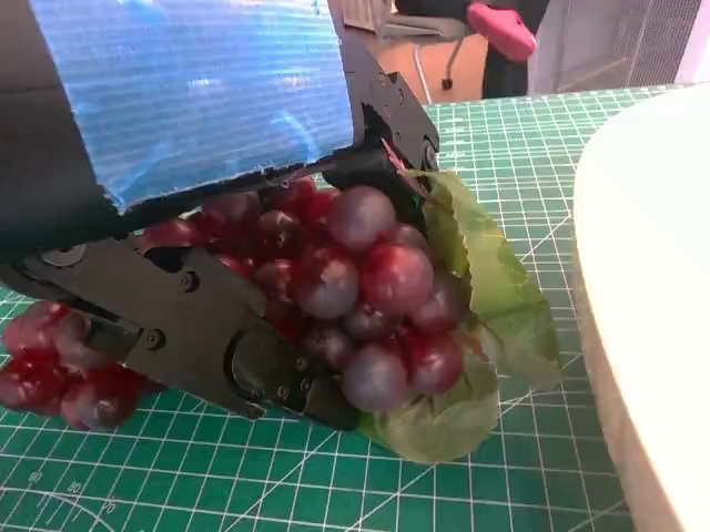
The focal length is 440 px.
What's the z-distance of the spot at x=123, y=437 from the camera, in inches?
5.8 in
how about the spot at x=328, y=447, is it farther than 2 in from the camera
Yes
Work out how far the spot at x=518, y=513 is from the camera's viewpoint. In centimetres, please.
11.4 cm
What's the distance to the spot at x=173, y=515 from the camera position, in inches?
5.0 in
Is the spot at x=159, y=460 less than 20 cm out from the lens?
Yes
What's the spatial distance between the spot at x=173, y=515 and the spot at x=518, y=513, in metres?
0.097 m
